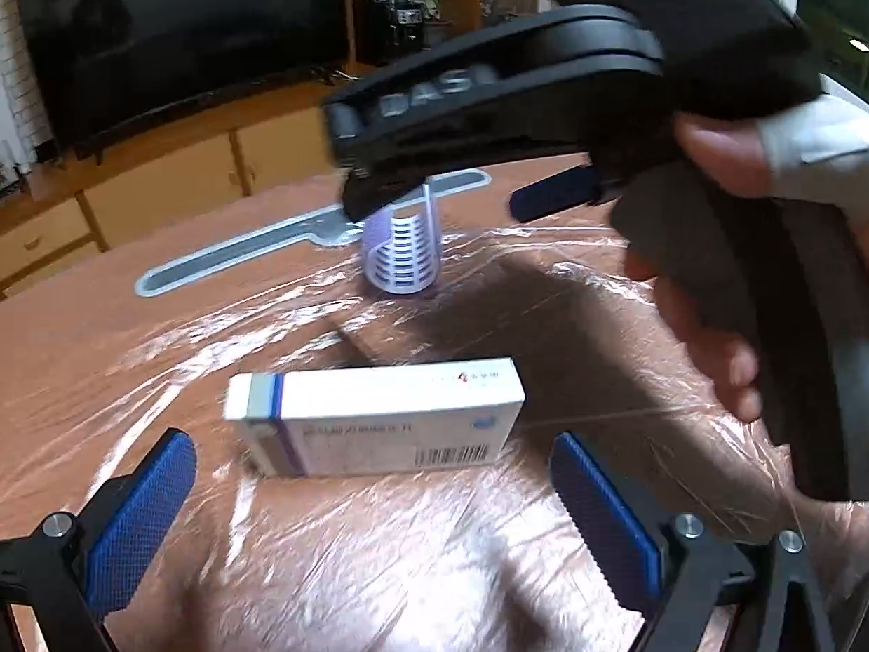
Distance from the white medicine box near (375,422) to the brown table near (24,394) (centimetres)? 20.3
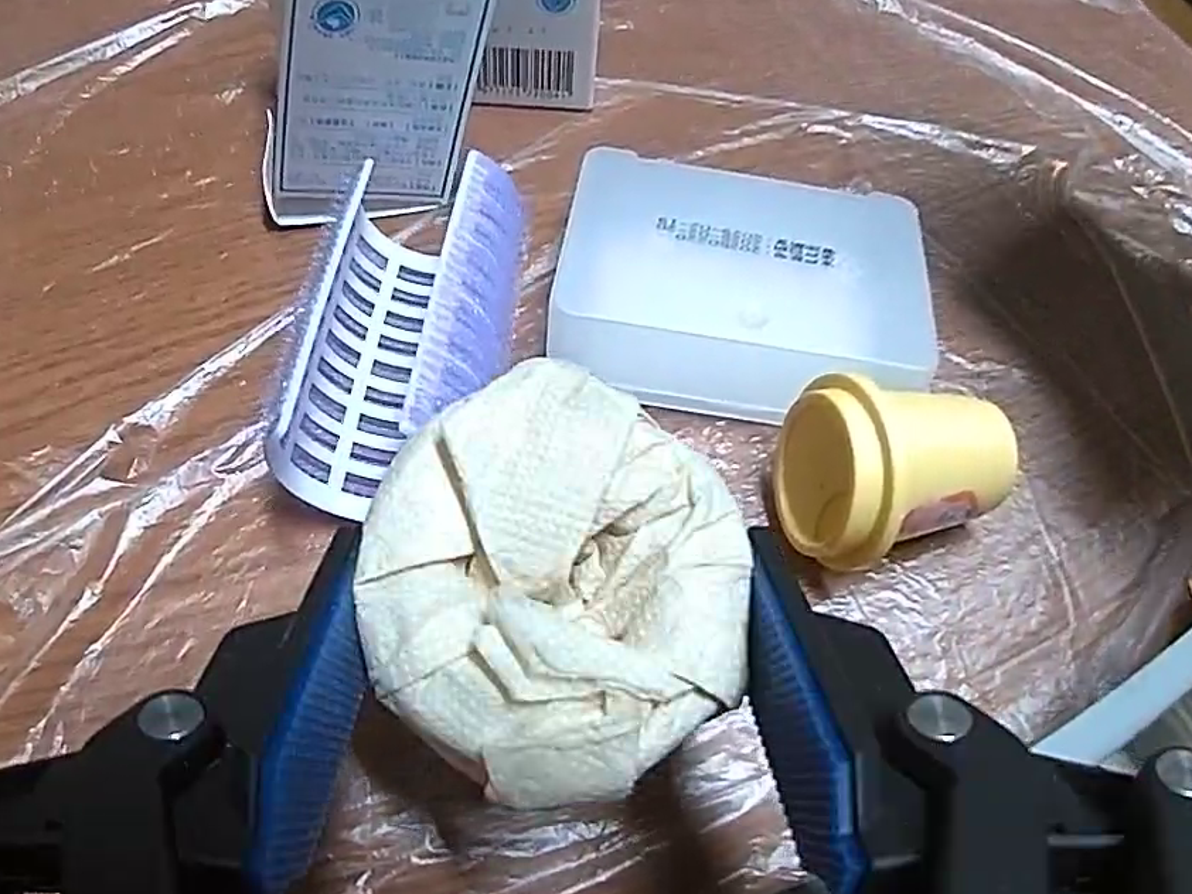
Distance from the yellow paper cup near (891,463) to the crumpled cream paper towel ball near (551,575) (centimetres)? 6.6
